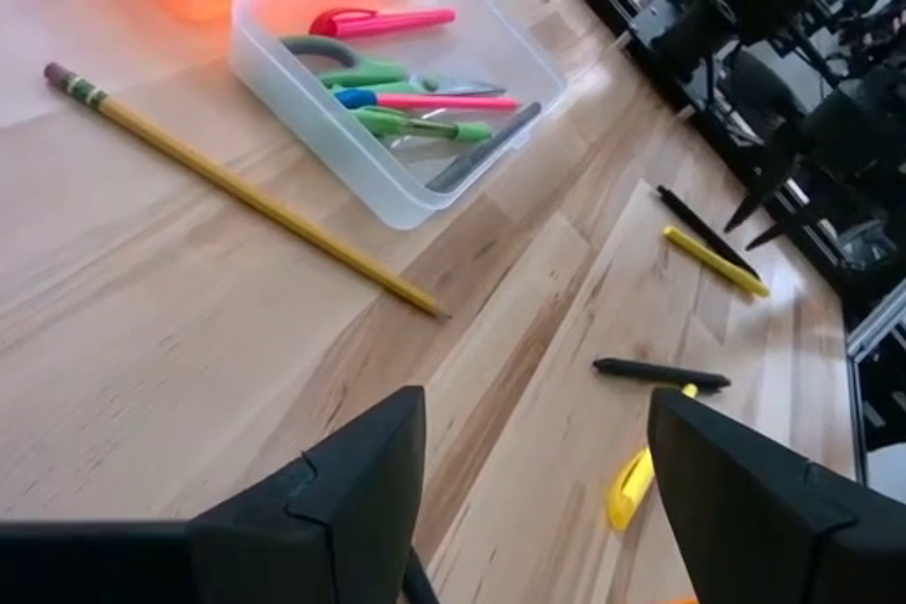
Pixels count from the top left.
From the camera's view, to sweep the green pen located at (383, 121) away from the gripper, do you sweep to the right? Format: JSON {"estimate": "no"}
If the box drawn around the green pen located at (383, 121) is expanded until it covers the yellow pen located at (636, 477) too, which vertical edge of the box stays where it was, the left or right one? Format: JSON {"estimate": "left"}
